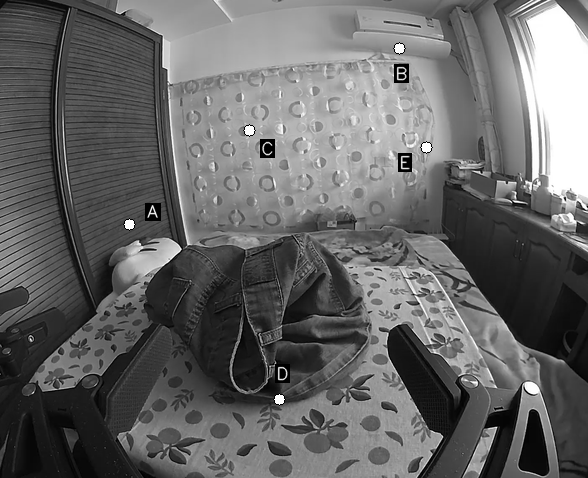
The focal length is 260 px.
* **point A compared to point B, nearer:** point A
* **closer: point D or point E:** point D
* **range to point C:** 7 ft
